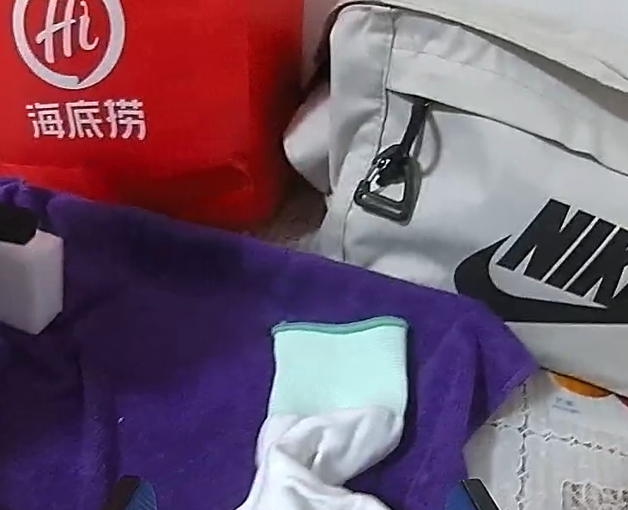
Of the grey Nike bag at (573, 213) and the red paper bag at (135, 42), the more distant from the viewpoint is the red paper bag.
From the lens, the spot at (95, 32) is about 0.277 meters away.
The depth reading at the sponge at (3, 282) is 0.250 meters.
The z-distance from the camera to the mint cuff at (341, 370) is 0.254 meters.
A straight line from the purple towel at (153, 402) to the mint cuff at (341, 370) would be 0.096 meters long.
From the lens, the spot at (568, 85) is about 0.233 meters away.
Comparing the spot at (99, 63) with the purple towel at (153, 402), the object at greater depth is the spot at (99, 63).
